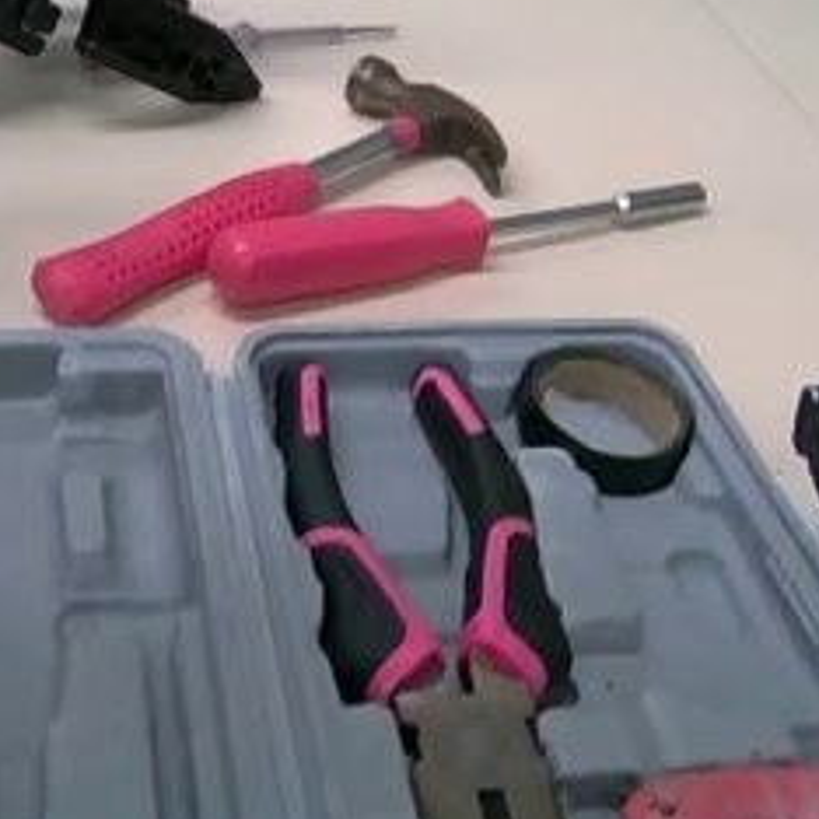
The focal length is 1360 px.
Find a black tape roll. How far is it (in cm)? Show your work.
Pixel: (617, 379)
Endpoints: (527, 367), (680, 460)
Size in pixels = sqrt((680 - 527)^2 + (460 - 367)^2) = 179 px
Actual size ≈ 4.3 cm
Depth = focal length * actual size / size in pixels = 1360 * 4.3 / 179 = 32.7 cm
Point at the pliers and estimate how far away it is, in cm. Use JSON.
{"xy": [484, 789], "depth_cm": 24.6}
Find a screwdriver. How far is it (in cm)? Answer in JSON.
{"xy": [292, 257], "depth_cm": 38.3}
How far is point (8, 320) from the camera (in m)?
0.37
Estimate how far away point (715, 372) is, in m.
0.37
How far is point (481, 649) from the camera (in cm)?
26.9
